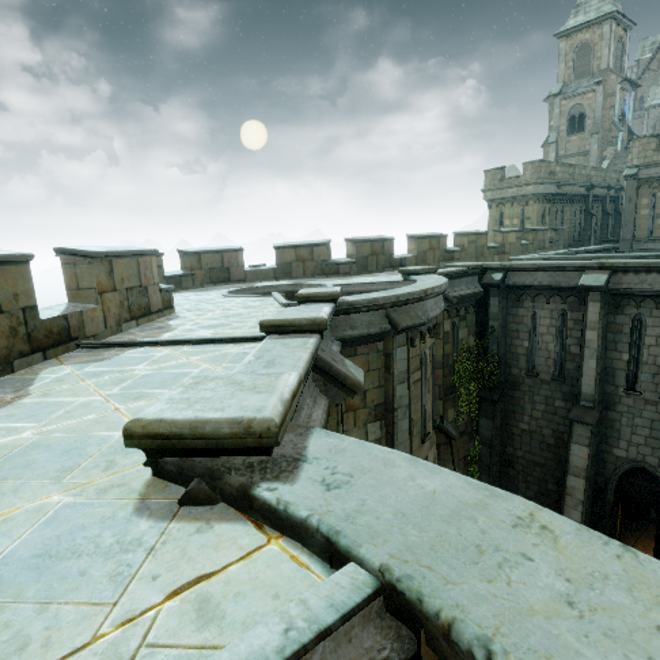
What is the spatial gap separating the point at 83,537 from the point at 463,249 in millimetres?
22705

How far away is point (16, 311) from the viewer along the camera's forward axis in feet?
17.7

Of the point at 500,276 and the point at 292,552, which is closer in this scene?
the point at 292,552

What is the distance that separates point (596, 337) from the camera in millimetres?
14548

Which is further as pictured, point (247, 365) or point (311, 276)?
point (311, 276)

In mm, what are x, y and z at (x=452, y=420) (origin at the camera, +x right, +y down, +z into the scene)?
(4767, 3556, 17142)

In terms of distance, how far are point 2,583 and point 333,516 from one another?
144 centimetres

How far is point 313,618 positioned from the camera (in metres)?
1.43

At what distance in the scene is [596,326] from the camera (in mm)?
14500

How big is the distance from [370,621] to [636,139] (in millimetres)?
32265

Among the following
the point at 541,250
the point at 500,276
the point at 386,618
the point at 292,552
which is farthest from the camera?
the point at 541,250

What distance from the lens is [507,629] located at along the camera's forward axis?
1.33m

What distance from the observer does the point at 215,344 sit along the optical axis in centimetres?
630

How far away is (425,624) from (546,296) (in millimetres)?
16432

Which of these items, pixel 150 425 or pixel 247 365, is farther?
pixel 247 365

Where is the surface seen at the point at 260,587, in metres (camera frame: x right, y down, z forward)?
(-0.28, 1.03, 1.69)

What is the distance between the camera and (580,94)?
47.0m

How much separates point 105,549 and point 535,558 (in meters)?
1.84

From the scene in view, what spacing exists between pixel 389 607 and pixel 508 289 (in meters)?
16.9

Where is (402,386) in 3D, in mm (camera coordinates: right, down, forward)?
(1721, 1368, 10482)

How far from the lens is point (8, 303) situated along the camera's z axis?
5.26m

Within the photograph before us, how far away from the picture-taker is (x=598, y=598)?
143 centimetres

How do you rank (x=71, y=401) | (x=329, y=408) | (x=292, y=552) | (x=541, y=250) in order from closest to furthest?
(x=292, y=552) < (x=71, y=401) < (x=329, y=408) < (x=541, y=250)
